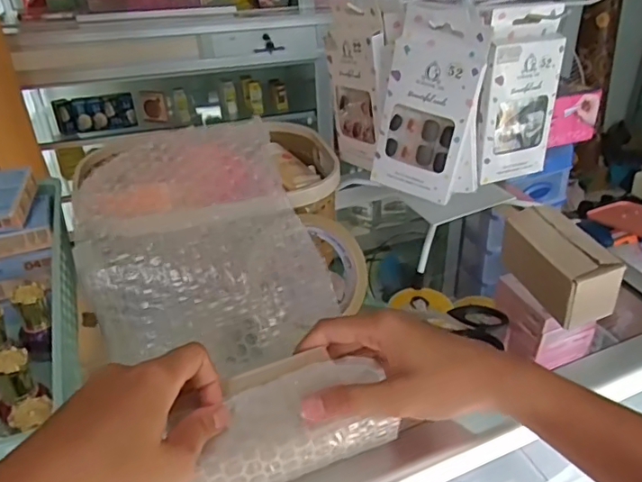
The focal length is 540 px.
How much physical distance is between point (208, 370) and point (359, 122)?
26.1cm

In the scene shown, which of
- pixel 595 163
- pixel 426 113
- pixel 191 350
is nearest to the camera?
pixel 191 350

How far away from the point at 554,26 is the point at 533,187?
1.093 feet

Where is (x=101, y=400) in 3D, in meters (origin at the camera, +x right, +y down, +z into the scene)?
(-0.096, 0.070, 0.252)

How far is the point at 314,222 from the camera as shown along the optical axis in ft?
1.45

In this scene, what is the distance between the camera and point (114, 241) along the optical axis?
399mm

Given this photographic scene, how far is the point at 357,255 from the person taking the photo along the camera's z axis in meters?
0.44

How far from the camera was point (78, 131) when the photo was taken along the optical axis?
1.74 m

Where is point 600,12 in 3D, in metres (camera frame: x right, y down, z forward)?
(1.187, -0.974, 2.203)

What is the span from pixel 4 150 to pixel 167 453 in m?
1.31

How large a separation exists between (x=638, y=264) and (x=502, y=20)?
1.592ft

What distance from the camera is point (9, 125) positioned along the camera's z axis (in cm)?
138.0

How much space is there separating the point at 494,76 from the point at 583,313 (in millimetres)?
219

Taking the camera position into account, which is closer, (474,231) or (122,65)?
(474,231)

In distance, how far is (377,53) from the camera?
42.2 cm

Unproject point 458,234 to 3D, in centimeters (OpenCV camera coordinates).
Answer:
(19.9, -0.9, 76.9)

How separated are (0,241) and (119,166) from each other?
111mm

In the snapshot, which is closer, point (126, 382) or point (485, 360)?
point (126, 382)

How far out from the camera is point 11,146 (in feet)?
4.51

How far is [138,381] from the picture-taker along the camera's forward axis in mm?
263

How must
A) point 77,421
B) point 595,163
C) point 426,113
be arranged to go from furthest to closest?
point 595,163
point 426,113
point 77,421

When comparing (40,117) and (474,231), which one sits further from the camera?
(40,117)

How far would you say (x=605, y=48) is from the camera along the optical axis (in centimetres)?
222.4
